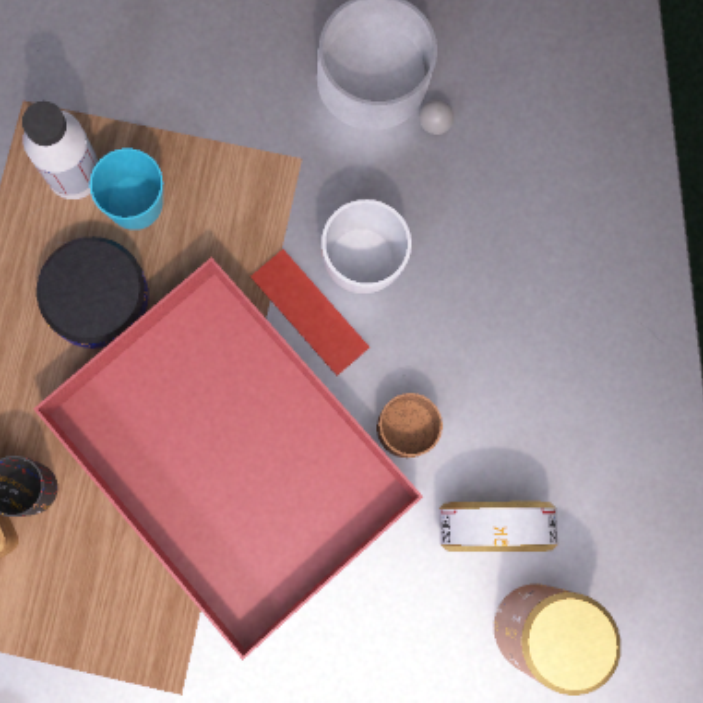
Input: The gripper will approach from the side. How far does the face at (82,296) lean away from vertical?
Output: Approx. 90 deg.
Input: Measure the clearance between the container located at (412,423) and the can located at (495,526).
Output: Approx. 3.8 centimetres.
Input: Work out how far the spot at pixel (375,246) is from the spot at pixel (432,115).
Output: Approx. 11.5 centimetres.
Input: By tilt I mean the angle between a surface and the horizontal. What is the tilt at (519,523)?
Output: Approx. 12 deg.
